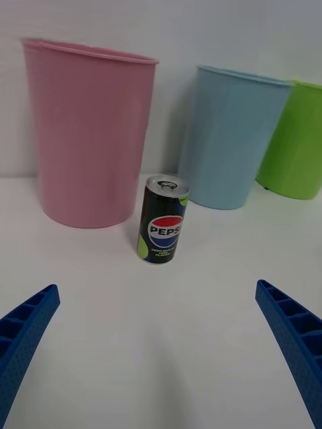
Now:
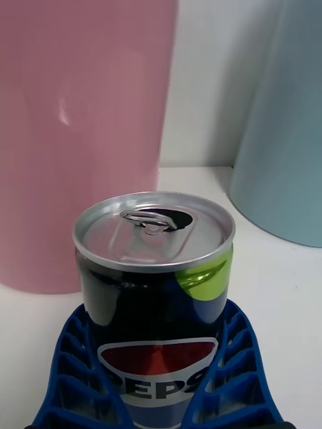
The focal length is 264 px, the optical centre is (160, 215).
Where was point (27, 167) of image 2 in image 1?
[98, 160]
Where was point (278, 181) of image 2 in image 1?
[200, 174]
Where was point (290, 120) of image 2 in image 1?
[201, 144]
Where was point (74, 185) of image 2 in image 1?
[113, 168]
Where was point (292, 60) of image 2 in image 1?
[199, 117]
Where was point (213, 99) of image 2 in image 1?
[165, 133]
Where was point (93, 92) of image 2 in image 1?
[125, 133]
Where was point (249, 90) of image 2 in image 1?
[184, 128]
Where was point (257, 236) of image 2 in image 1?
[194, 205]
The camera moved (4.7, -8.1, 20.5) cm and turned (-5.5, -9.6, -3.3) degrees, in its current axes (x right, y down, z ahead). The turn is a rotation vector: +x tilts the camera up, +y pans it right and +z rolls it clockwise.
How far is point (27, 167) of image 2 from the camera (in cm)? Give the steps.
Match in image 1: (98, 160)
Lens distortion: small
With the camera's turn undone = (98, 160) rotated by (5.5, 9.6, 3.3) degrees = (146, 132)
Disparity in x = 146 - 27 = 119 px
Pixels from centre = 146 - 160 = -14 px
Depth = (focal length * move right - pixels from centre * move ahead) / disparity = (264 * 4.7 - (-14) * 20.5) / 119 = (1240.8 - (-287)) / 119 = 1527.8 / 119 = 12.8 cm
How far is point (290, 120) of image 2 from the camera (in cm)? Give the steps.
Match in image 1: (201, 144)
Lens distortion: small
With the camera's turn undone = (201, 144) rotated by (5.5, 9.6, 3.3) degrees = (255, 116)
Disparity in x = 255 - 290 = -35 px
Pixels from centre = 255 - 160 = 95 px
Depth = (focal length * move right - pixels from centre * move ahead) / disparity = (264 * 4.7 - 95 * 20.5) / (-35) = (1240.8 - 1947.5) / (-35) = -706.7 / (-35) = 20.2 cm
